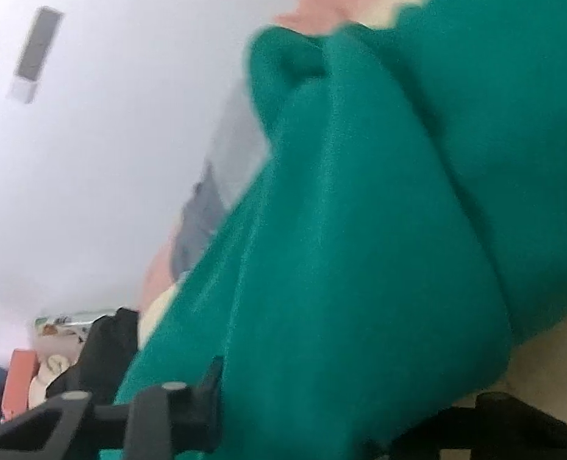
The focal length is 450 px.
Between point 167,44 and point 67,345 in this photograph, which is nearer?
point 167,44

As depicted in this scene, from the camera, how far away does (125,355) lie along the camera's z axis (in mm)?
630

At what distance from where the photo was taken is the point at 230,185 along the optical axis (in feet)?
1.687

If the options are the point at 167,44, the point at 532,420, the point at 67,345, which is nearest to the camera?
the point at 532,420

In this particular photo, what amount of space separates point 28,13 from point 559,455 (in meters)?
1.619

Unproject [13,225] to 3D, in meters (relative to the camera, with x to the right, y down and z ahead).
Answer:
(-1.087, -0.037, 1.620)

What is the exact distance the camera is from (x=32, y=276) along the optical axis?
1.771 metres

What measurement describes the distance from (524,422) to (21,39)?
1629 mm

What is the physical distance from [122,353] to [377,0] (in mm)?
569

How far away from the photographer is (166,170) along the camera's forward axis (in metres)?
1.604

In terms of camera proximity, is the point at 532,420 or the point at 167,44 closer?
the point at 532,420

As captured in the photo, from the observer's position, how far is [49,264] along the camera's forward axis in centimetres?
175.0

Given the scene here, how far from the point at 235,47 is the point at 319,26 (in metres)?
1.060

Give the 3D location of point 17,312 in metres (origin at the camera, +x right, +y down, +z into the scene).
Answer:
(-1.257, 0.364, 1.871)

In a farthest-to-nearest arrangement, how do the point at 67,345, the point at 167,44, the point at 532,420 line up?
the point at 67,345 > the point at 167,44 > the point at 532,420

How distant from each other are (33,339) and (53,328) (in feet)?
0.574

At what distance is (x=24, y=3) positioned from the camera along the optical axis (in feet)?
3.862

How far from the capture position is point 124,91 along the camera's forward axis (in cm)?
141.6

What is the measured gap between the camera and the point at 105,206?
164.3 centimetres

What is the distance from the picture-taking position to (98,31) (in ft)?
4.216

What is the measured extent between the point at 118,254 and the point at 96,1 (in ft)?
3.265

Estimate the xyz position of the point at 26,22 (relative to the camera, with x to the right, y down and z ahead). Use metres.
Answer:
(-0.832, -0.696, 1.216)
